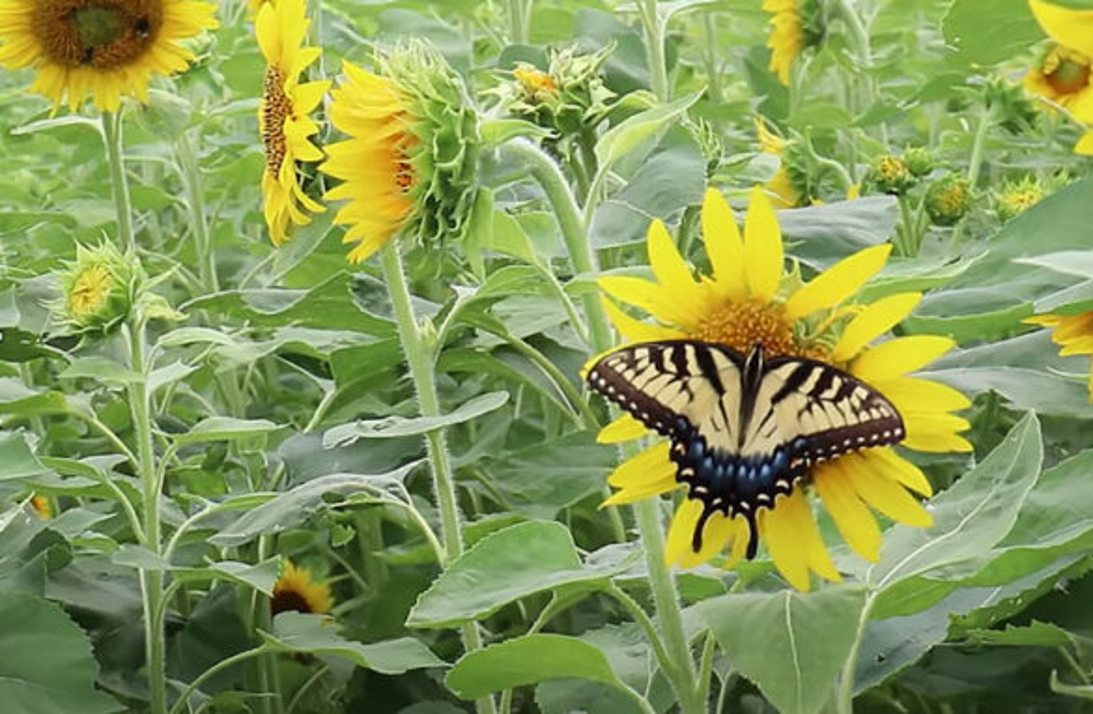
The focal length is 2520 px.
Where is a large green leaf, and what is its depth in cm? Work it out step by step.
Location: (505, 574)
Endpoints: (410, 612), (617, 567)
Size in pixels = √((617 − 410)² + (612 − 567)²) = 212 px
True size ≈ 7.4 cm
Depth = focal length × true size / size in pixels = 2520 × 7.4 / 212 = 88.0 cm
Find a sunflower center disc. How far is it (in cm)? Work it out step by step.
Location: (273, 118)
Endpoints: (273, 174), (275, 68)
Size in pixels = √((275 − 273)² + (174 − 68)²) = 106 px
True size ≈ 4.4 cm
Depth = focal length × true size / size in pixels = 2520 × 4.4 / 106 = 104.6 cm
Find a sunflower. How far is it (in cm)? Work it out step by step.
Location: (787, 331)
Endpoints: (705, 200), (877, 556)
Size in pixels = √((877 − 705)² + (556 − 200)²) = 395 px
True size ≈ 13.2 cm
Depth = focal length × true size / size in pixels = 2520 × 13.2 / 395 = 84.2 cm
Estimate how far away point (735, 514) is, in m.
0.826
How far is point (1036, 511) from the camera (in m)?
0.897
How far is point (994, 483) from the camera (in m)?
0.882
